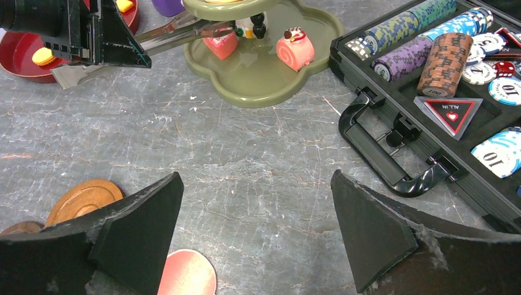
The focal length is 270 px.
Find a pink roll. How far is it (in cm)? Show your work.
Position in the image: (295, 49)
Edges: (284, 34), (305, 65)
Span in the image = sqrt((305 - 284)**2 + (65 - 34)**2) = 37 px
Actual span ~ 5.6 cm
Depth = focal length * actual span / span in the image = 270 * 5.6 / 37 = 40.9 cm
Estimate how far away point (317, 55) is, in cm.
43.5
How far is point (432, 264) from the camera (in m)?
0.063
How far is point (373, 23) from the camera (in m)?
0.385
